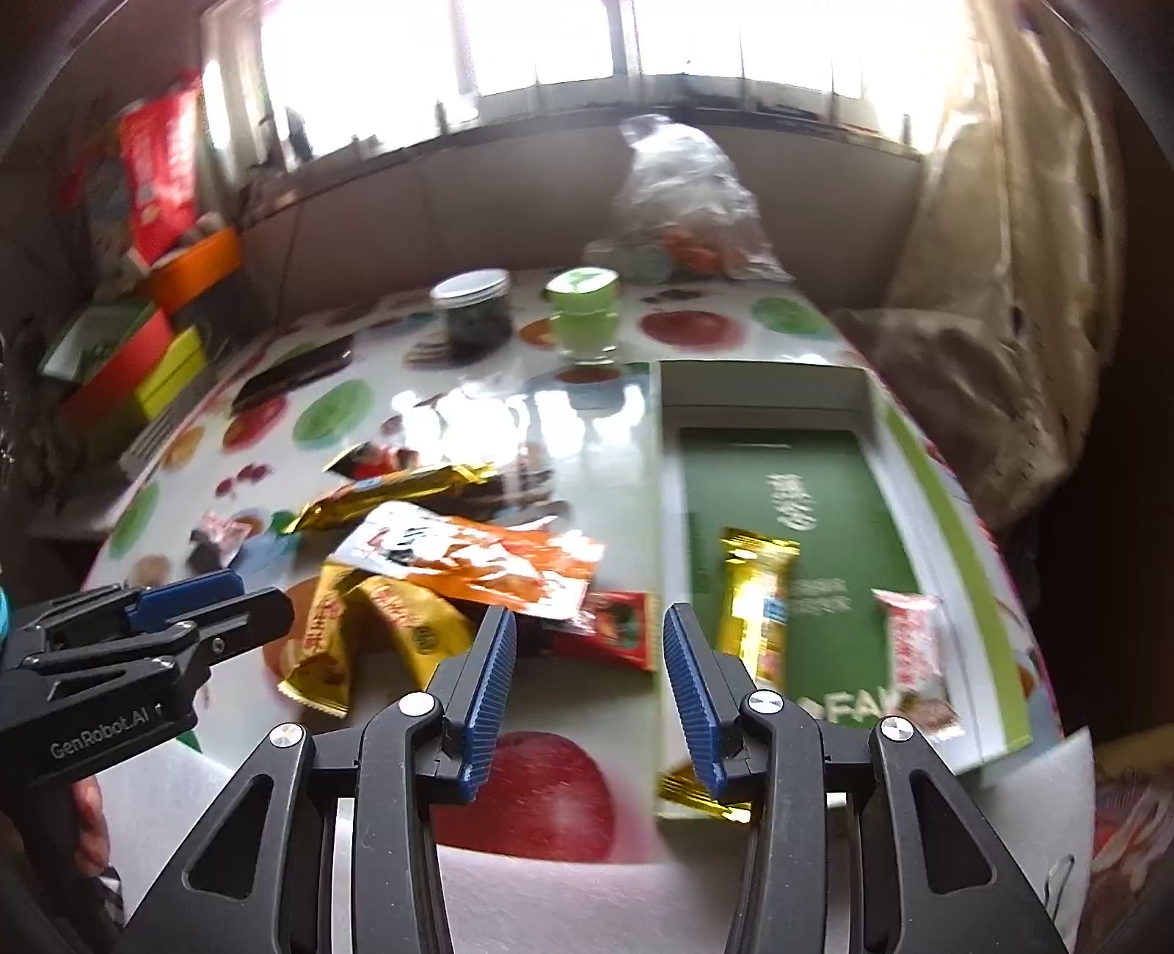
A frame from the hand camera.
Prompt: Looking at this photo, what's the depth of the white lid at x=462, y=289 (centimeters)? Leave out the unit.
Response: 35.7

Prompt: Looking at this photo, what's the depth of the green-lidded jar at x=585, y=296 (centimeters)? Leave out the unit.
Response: 31.3

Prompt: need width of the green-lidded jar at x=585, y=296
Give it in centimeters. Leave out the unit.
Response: 5.1

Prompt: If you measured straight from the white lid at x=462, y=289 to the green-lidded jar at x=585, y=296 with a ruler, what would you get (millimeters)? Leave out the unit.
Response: 120

